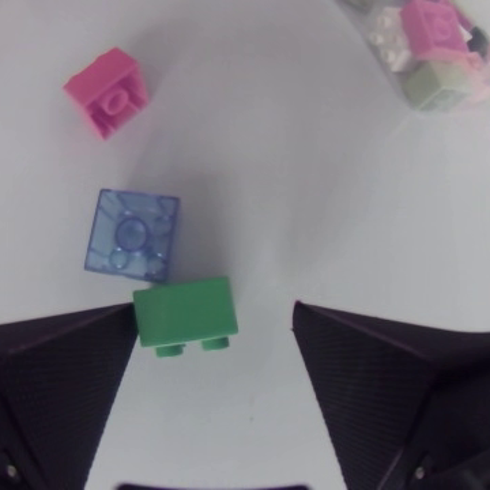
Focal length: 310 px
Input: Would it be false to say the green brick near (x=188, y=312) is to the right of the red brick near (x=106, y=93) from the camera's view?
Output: no
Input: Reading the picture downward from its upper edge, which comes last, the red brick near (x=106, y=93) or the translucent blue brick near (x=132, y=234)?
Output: the translucent blue brick
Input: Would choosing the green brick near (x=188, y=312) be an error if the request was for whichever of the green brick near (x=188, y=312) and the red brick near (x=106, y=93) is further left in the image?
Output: yes
